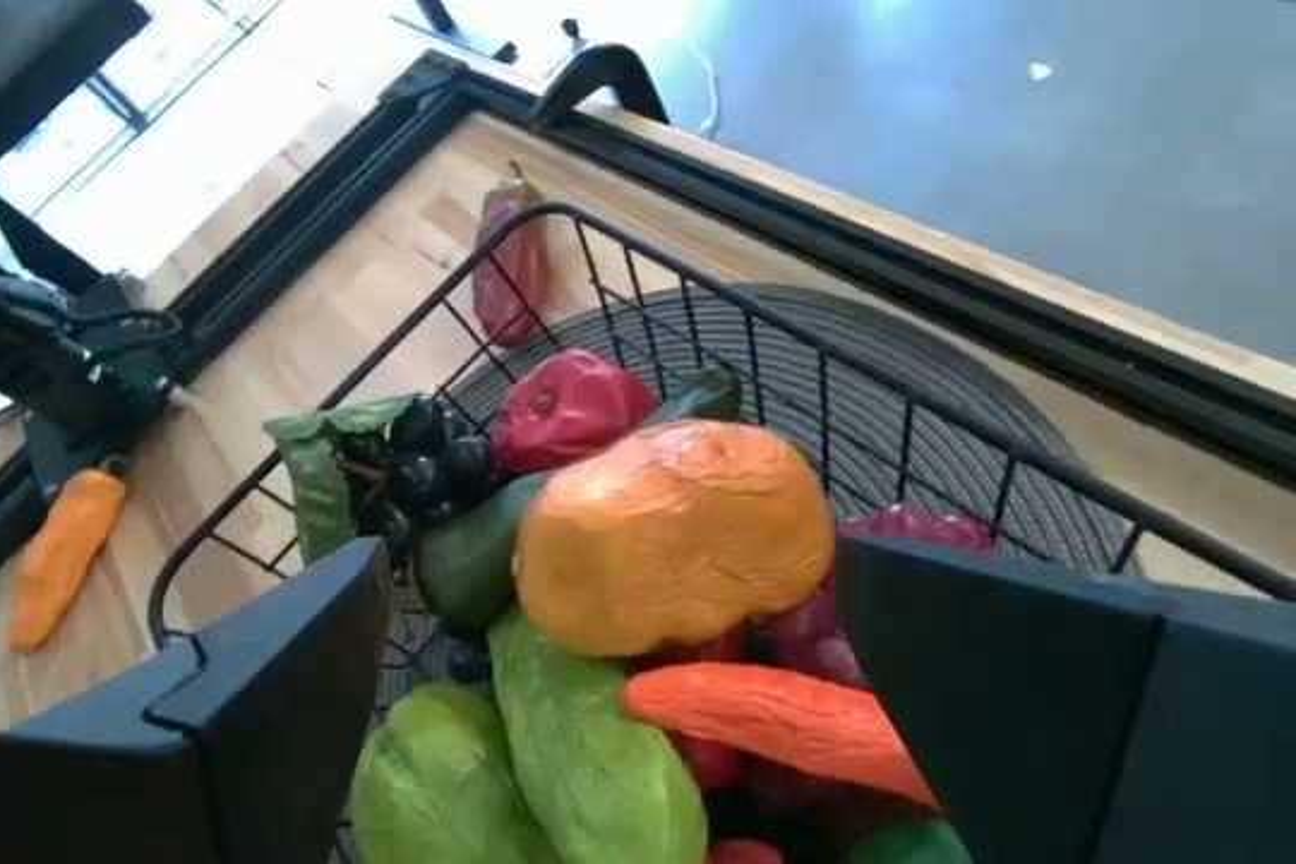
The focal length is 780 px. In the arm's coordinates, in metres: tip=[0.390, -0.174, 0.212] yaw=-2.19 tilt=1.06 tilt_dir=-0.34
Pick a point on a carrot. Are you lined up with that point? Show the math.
Carrot: at (812, 723)
Spot straight below the gripper: (785, 753)
Error right in the image ≈ 0.008 m
Error up in the image ≈ 0.006 m
Image right, in the arm's axes = (cos(yaw), sin(yaw)) = (cos(-2.19), sin(-2.19)) = (-0.580, -0.814)
Image up, in the arm's axes = (-sin(yaw), cos(yaw)) = (0.814, -0.580)
Move = error right × image right + error up × image up = 0.008 × (-0.580, -0.814) + 0.006 × (0.814, -0.580) = (0.000, -0.010) m
Goal = tip + move = (0.390, -0.174) + (0.000, -0.010) = (0.390, -0.184) m
Length of the move = √(0.000² + (-0.010)²) = 0.010 m
Lined up (within 0.02 m)? 0.010 < 0.02, so yes
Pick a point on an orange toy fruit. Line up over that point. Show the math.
Orange toy fruit: at (675, 531)
Spot straight below the gripper: (785, 753)
Error right in the image ≈ -0.013 m
Error up in the image ≈ 0.049 m
Image right, in the arm's axes = (cos(yaw), sin(yaw)) = (cos(-2.19), sin(-2.19)) = (-0.580, -0.814)
Image up, in the arm's axes = (-sin(yaw), cos(yaw)) = (0.814, -0.580)
Move = error right × image right + error up × image up = -0.013 × (-0.580, -0.814) + 0.049 × (0.814, -0.580) = (0.047, -0.018) m
Goal = tip + move = (0.390, -0.174) + (0.047, -0.018) = (0.437, -0.192) m
Length of the move = √(0.047² + (-0.018)²) = 0.050 m
Lined up before moving (within 0.02 m)? 0.050 ≥ 0.02, so no
